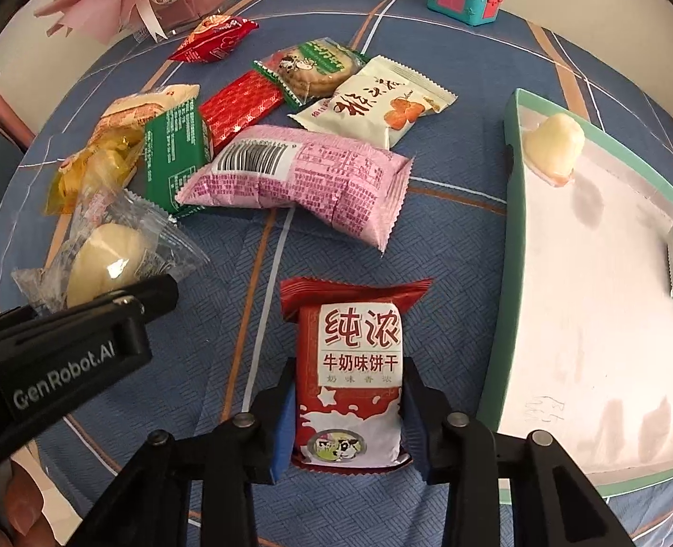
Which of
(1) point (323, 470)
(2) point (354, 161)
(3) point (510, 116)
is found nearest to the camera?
(1) point (323, 470)

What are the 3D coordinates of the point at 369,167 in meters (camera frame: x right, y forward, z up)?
(0.014, 0.118, 0.046)

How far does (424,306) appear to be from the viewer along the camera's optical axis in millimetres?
133

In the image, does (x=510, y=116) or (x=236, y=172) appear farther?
(x=510, y=116)

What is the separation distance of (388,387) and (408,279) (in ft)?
0.187

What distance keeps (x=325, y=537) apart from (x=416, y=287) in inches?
5.20

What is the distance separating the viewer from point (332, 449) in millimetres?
94

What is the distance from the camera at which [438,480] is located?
0.060 metres

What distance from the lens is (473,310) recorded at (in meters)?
0.130

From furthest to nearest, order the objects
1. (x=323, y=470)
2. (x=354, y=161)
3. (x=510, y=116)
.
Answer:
1. (x=510, y=116)
2. (x=354, y=161)
3. (x=323, y=470)

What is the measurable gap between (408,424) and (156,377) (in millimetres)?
134

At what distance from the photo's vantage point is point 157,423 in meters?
0.124

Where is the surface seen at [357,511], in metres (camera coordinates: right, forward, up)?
(0.009, 0.103, -0.113)

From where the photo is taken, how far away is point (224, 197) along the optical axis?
130 mm

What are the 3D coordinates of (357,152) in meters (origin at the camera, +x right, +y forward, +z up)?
(0.009, 0.120, 0.054)

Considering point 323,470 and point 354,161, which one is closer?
point 323,470

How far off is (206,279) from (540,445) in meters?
0.164

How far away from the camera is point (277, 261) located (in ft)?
0.480

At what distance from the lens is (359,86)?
0.157m

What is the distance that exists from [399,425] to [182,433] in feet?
0.373

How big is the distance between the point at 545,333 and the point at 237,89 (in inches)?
10.25

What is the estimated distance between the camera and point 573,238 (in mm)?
134

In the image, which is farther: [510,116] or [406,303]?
[510,116]
